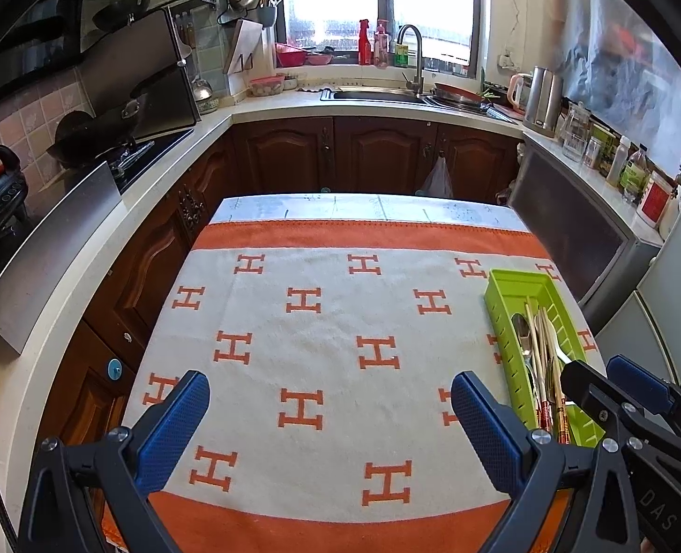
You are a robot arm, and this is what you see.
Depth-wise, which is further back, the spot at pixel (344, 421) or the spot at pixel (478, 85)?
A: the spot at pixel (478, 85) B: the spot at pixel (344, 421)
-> A
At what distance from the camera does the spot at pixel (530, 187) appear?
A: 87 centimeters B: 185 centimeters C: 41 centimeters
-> A
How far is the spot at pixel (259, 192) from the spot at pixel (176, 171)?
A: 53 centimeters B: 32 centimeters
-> A
